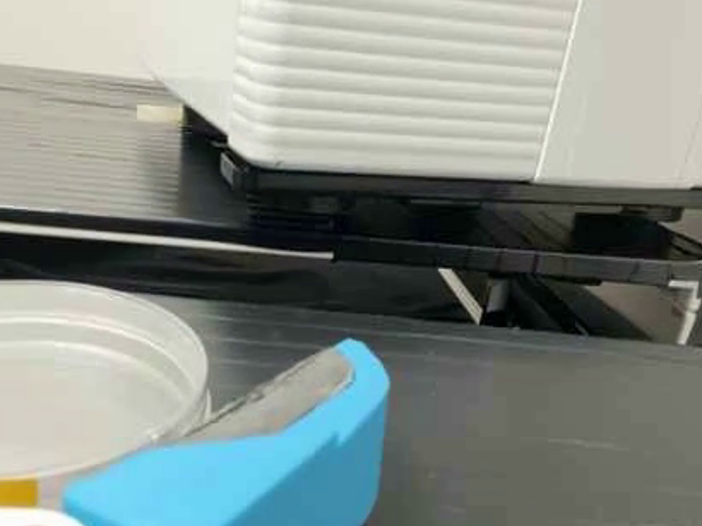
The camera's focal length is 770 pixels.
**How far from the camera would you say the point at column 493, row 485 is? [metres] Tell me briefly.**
Roughly 0.178 m from the viewpoint.

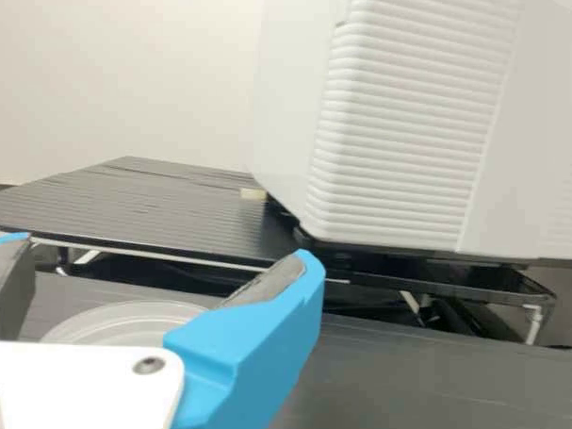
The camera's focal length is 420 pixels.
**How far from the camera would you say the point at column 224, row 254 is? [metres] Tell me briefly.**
Roughly 0.389 m from the viewpoint.

